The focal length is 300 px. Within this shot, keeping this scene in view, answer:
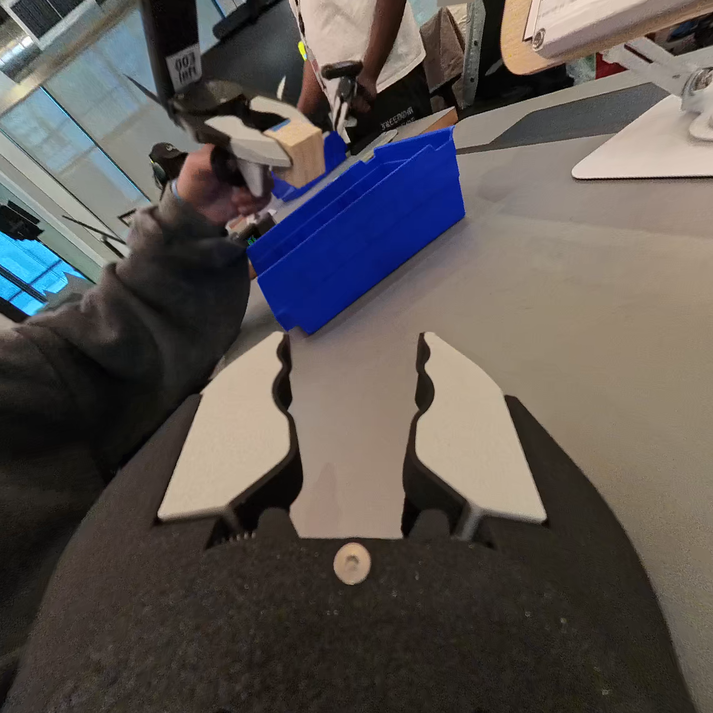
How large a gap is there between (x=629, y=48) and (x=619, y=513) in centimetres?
38.2

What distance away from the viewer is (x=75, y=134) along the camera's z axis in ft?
12.168

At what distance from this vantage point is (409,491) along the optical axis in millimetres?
77

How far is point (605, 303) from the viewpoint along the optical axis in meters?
0.207

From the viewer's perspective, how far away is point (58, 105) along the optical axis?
3550mm

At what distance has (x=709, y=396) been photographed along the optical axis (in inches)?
5.71

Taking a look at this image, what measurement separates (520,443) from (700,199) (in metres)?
0.299

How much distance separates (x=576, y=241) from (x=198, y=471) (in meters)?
0.325

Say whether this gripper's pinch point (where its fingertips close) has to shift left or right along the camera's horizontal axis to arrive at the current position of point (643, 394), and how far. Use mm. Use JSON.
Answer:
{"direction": "right", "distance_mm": 154}

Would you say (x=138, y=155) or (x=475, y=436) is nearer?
(x=475, y=436)

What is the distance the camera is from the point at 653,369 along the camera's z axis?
0.165m

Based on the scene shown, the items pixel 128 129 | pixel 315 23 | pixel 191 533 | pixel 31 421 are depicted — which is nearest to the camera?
pixel 191 533

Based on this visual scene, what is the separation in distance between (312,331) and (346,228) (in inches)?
5.27

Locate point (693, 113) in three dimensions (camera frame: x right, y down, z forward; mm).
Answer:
(327, -236, 291)

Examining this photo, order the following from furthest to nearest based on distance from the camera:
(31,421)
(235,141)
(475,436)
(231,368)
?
(31,421), (235,141), (231,368), (475,436)

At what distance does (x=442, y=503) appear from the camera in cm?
6.8

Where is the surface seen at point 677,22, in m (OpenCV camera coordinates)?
(0.204, -0.213, 0.191)

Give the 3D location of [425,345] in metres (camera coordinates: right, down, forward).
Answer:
(0.027, -0.004, 0.116)

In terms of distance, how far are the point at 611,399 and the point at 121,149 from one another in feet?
18.460

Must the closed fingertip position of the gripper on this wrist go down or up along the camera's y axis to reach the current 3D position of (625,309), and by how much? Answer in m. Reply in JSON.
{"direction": "up", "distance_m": 0.022}

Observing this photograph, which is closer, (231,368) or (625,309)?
(231,368)

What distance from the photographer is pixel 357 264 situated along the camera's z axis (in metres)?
0.372

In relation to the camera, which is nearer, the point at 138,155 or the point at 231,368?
the point at 231,368

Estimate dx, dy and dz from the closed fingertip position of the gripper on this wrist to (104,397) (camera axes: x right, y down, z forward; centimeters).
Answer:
(-31.6, 6.1, 23.2)

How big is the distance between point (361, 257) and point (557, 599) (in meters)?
0.362

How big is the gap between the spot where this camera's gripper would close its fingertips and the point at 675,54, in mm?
3412

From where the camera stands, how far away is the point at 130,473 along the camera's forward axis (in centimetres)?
6.7
